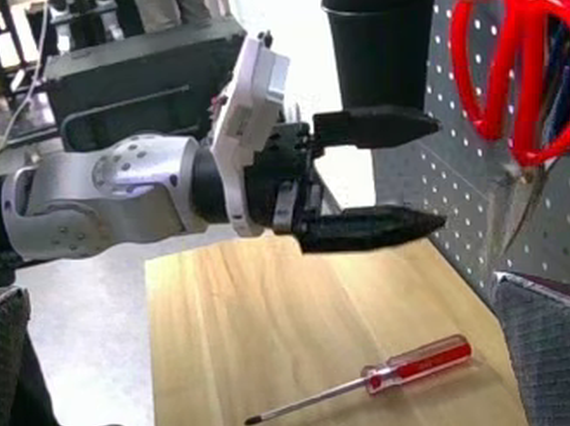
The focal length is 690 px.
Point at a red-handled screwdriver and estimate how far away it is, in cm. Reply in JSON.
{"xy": [446, 354], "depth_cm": 50.7}
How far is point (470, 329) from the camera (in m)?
0.549
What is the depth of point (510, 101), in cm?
36.6
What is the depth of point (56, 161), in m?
0.425
